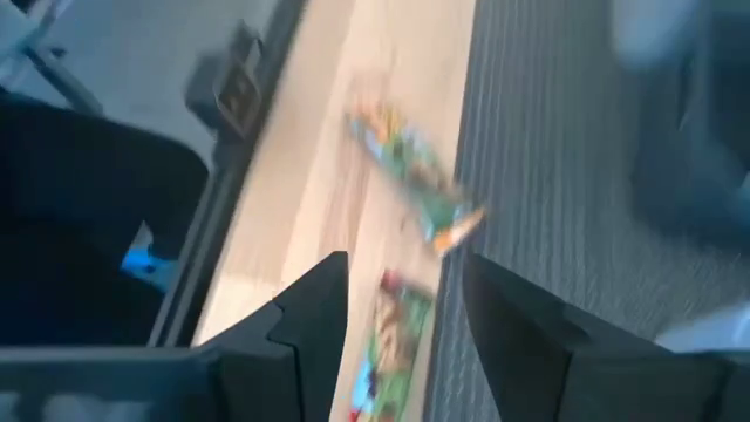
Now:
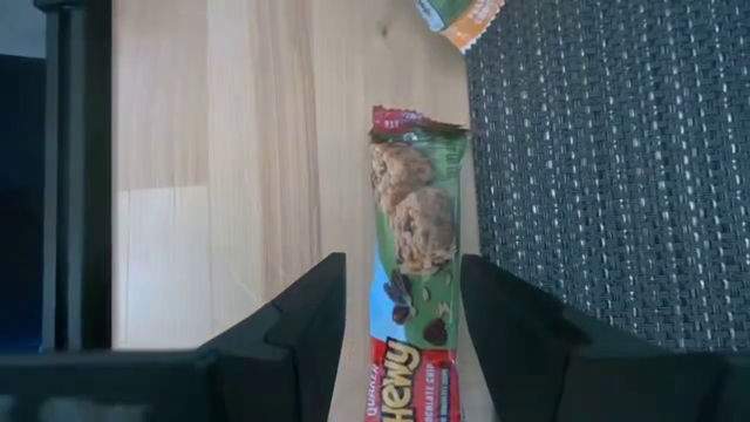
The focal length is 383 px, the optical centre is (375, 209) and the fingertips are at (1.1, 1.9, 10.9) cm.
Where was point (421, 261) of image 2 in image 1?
[391, 364]
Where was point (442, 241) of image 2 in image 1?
[405, 355]
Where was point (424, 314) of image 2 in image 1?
[385, 397]
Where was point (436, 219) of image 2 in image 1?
[405, 344]
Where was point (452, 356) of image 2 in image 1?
out of view
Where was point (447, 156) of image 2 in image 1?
[418, 310]
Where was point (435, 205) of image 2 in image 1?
[406, 336]
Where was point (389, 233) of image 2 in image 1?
[376, 346]
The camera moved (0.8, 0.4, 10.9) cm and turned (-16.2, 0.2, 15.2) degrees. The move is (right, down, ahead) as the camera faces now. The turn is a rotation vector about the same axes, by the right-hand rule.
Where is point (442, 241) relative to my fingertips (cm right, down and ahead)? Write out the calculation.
Match in image 1: (405, 355)
Lens distortion: small
Without the rotation = (405, 355) rotated by (16.2, -0.2, -15.2) degrees = (423, 230)
Parallax in x = 423 − 442 = -19 px
Pixels from centre = 423 − 375 = 48 px
Depth = (focal length × move right − pixels from centre × move ahead) / parallax = (383 × 0.8 − 48 × 10.9) / (-19) = (306.4 − 523.2) / (-19) = -216.8 / (-19) = 11.4 cm
Right of the camera = (x − centre x) × depth / focal length = (442 − 375) × 11.4 / 383 = 2.0 cm
Down from the camera = (y − centre y) × depth / focal length = (241 − 209) × 11.4 / 383 = 1.0 cm
From the fingertips = (right, down, depth) − fingertips = (2.0, 1.0, 11.4) − (1.1, 1.9, 10.9) = (0.9, -0.9, 0.5) cm
Between the fingers? maybe
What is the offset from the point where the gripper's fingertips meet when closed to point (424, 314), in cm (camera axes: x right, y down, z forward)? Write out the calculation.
Match in image 1: (385, 397)
Lens distortion: small
Without the rotation = (385, 397) rotated by (16.2, -0.2, -15.2) degrees = (414, 269)
Parallax in y = 269 − 314 = -45 px
Pixels from centre = 269 − 209 = 60 px
Depth = (focal length × move down − pixels from centre × move ahead) / parallax = (383 × 0.4 − 60 × 10.9) / (-45) = (153.2 − 654) / (-45) = -500.8 / (-45) = 11.1 cm
Right of the camera = (x − centre x) × depth / focal length = (424 − 375) × 11.1 / 383 = 1.4 cm
Down from the camera = (y − centre y) × depth / focal length = (314 − 209) × 11.1 / 383 = 3.0 cm
From the fingertips = (right, down, depth) − fingertips = (1.4, 3.0, 11.1) − (1.1, 1.9, 10.9) = (0.3, 1.1, 0.2) cm
Between the fingers? maybe
